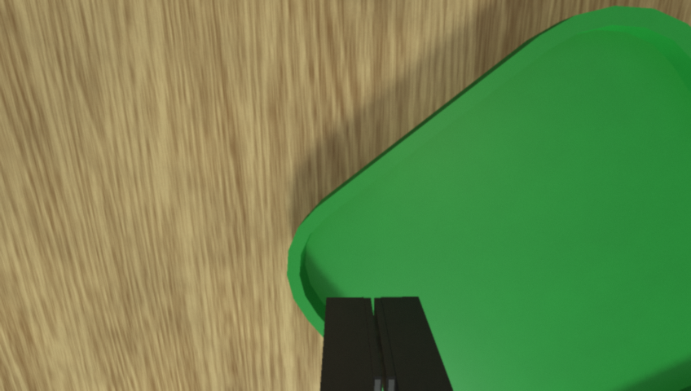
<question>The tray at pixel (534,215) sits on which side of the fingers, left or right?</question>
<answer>Right</answer>
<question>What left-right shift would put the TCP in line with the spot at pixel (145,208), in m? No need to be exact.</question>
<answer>Left by 0.11 meters</answer>
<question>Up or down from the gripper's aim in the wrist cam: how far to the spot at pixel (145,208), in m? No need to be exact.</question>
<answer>Up by 0.01 meters</answer>
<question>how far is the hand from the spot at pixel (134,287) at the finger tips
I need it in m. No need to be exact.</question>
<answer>0.16 meters</answer>
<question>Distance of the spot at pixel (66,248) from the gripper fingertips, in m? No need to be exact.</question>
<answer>0.19 meters</answer>
